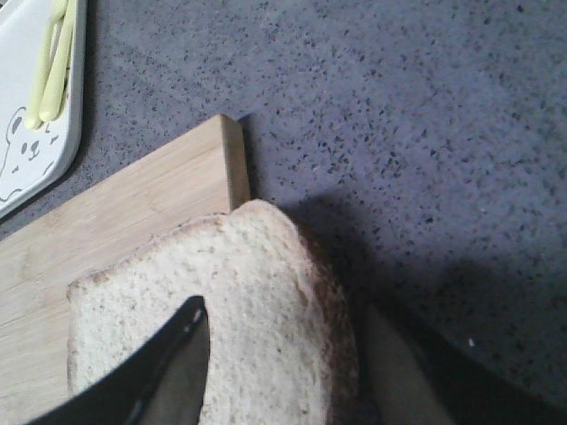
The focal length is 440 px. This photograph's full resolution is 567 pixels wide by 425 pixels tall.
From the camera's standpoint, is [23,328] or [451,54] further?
[23,328]

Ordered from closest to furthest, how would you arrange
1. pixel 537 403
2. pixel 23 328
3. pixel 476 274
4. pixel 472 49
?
pixel 537 403, pixel 476 274, pixel 472 49, pixel 23 328

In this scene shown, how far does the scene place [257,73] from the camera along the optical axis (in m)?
0.24

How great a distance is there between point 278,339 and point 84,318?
11.2 cm

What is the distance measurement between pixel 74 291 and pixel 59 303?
0.05 metres

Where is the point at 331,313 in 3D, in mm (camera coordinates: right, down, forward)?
(15, 33, 144)

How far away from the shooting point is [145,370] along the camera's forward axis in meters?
0.08

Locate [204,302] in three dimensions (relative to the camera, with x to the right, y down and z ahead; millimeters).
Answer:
(-19, 22, 108)

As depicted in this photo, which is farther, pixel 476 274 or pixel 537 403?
pixel 476 274

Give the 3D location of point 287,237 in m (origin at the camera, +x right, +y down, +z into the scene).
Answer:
(0.001, 0.009, 0.159)

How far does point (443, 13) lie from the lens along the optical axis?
187 mm

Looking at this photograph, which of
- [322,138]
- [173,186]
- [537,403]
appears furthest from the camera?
[173,186]

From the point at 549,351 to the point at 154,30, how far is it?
30.2 centimetres

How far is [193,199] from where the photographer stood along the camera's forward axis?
0.22 m

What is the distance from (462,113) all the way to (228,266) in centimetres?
10.7

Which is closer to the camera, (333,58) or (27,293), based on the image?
(333,58)

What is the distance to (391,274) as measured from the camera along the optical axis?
16.9cm

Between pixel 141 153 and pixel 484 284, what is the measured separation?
216 millimetres

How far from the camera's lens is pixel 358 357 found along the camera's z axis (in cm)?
16.5

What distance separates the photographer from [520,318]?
14.2cm

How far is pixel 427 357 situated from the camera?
7.9cm

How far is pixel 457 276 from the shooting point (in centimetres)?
15.6

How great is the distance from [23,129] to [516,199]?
0.39 meters
